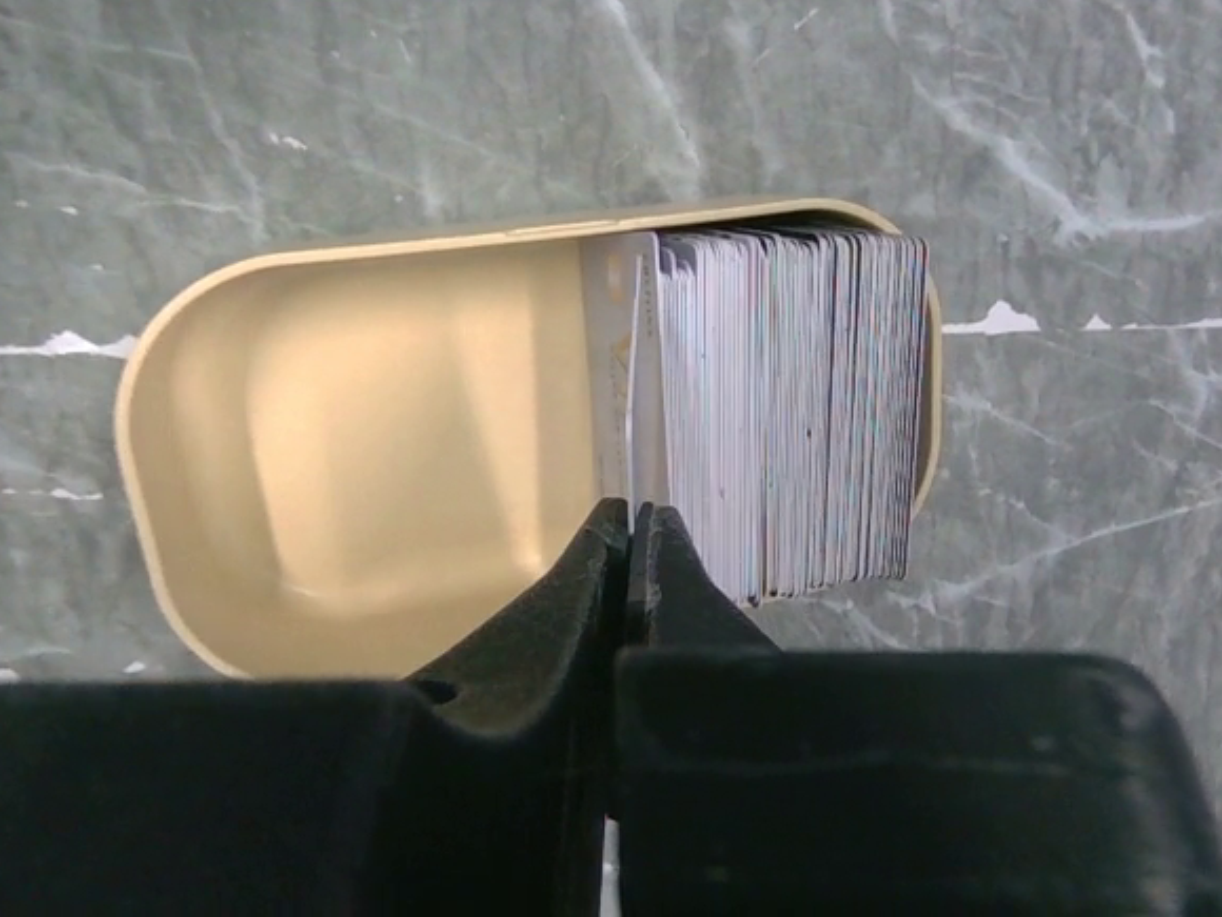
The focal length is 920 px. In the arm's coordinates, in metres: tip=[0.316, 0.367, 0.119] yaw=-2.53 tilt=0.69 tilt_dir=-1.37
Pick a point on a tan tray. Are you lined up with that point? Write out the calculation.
Tan tray: pixel (352, 412)
Where the gripper would land if it went straight down: (532, 386)
Gap right in the image ≈ -0.046 m
Gap up in the image ≈ -0.003 m
Image right, in the arm's axes = (cos(yaw), sin(yaw)) = (cos(-2.53), sin(-2.53)) = (-0.819, -0.574)
Image up, in the arm's axes = (-sin(yaw), cos(yaw)) = (0.574, -0.819)
Move = gap right × image right + gap up × image up = -0.046 × (-0.819, -0.574) + (-0.003) × (0.574, -0.819) = (0.036, 0.029) m
Target = tip + move = (0.316, 0.367) + (0.036, 0.029) = (0.352, 0.396) m
Length of the move = √(0.036² + 0.029²) = 0.046 m
Lined up (within 0.02 m)? 0.046 ≥ 0.02, so no
